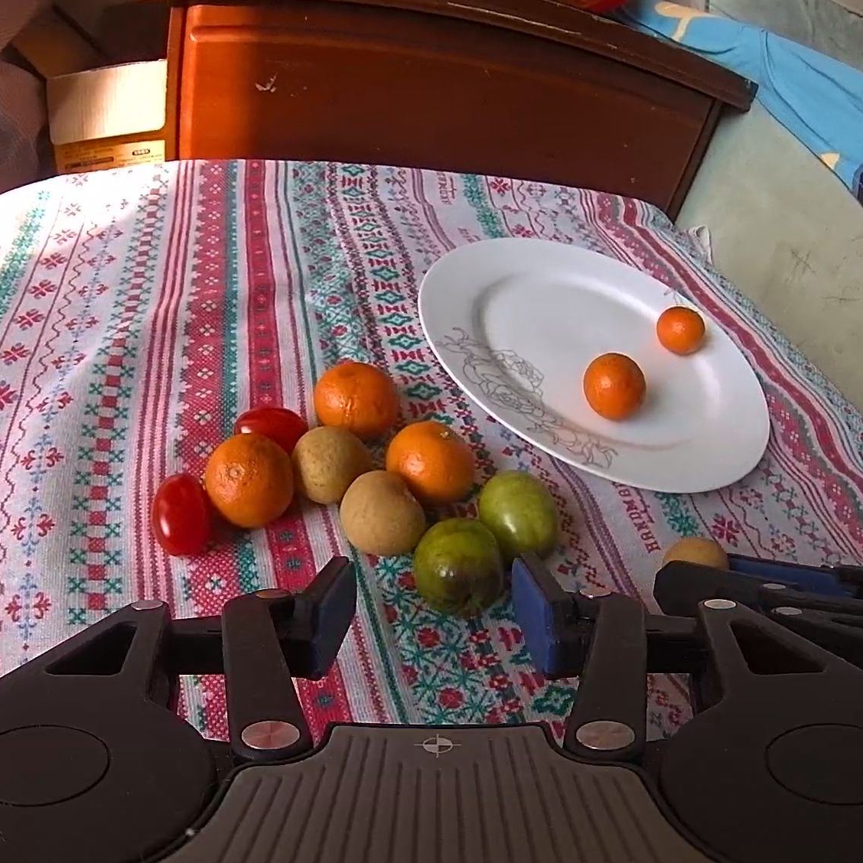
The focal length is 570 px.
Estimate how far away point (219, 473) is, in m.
0.174
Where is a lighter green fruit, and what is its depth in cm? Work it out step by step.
Position in the image: (519, 512)
Endpoints: (492, 477), (550, 552)
Span in the image = sqrt((550 - 492)**2 + (552 - 477)**2) = 95 px
Physical span ~ 3.3 cm
Distance = focal length * physical span / span in the image = 570 * 3.3 / 95 = 19.8 cm
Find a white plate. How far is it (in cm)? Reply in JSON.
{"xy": [516, 285], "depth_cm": 32.1}
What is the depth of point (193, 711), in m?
0.138
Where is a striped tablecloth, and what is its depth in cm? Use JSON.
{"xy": [56, 362], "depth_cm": 21.1}
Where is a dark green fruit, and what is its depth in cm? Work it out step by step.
Position in the image: (457, 565)
Endpoints: (456, 518), (461, 616)
Span in the image = sqrt((461 - 456)**2 + (616 - 518)**2) = 98 px
Physical span ~ 3.1 cm
Distance = focal length * physical span / span in the image = 570 * 3.1 / 98 = 18.0 cm
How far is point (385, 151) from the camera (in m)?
0.385
